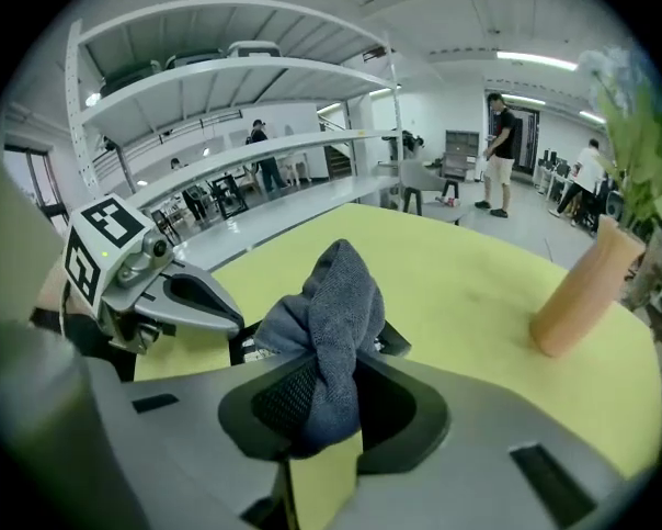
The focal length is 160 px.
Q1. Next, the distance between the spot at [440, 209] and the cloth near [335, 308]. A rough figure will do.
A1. about 139 cm

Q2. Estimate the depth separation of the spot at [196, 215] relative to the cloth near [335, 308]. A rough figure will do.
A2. about 332 cm

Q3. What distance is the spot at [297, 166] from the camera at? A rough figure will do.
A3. about 373 cm

